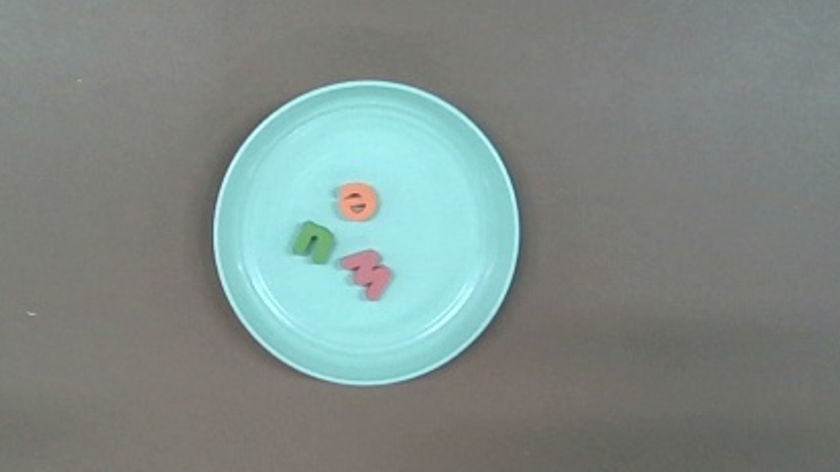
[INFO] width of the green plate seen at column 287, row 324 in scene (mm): 198
